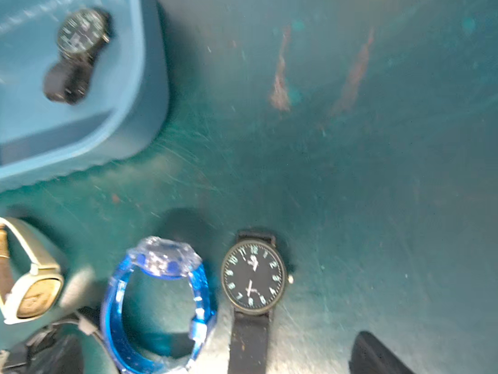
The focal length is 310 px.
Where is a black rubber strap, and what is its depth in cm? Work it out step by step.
Location: (250, 336)
Endpoints: (229, 359), (266, 362)
Span in pixels = √((266 − 229)² + (362 − 359)²) = 37 px
True span ≈ 2.2 cm
Depth = focal length × true span / span in pixels = 310 × 2.2 / 37 = 18.4 cm
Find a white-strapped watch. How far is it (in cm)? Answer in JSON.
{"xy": [26, 296], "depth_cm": 20.4}
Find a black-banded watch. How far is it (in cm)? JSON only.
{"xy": [256, 279], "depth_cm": 18.6}
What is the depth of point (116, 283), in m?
0.187
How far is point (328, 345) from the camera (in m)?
0.180
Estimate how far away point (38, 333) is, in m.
0.190
